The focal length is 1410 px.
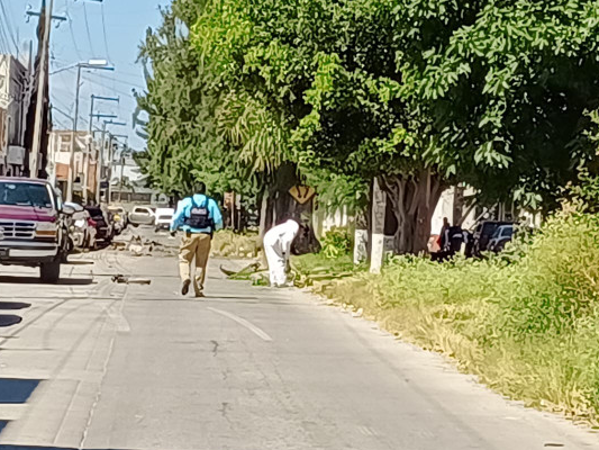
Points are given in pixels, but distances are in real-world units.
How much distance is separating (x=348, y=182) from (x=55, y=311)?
14.4 meters

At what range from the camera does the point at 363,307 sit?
23832 mm

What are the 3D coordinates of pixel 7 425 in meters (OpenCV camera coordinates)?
(-2.10, 1.44, 10.09)

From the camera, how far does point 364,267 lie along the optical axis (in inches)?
1271

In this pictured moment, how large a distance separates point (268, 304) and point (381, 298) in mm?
3343

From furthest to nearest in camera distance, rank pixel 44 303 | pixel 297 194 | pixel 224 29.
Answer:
pixel 297 194 > pixel 224 29 > pixel 44 303

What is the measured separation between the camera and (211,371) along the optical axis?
1399 cm

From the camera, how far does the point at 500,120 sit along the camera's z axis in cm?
1657

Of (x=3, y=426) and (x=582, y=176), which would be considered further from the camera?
(x=582, y=176)

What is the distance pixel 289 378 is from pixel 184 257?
1153 centimetres

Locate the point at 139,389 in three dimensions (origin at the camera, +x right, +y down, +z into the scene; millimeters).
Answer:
(-1407, 1452, 12421)

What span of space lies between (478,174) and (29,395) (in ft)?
28.4

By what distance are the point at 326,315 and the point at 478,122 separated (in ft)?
23.0

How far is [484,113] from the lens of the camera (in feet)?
55.4

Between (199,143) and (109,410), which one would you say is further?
(199,143)

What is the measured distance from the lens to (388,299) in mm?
22057

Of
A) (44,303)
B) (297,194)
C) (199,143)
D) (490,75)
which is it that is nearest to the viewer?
(490,75)

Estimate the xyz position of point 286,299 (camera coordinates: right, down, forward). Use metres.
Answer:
(-0.26, 1.46, 27.51)

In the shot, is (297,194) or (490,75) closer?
(490,75)

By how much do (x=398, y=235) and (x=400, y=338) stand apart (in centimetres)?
1125

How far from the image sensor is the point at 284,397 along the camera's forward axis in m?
12.4

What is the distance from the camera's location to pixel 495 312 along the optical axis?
1555 centimetres

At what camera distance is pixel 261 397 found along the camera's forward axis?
1230 centimetres
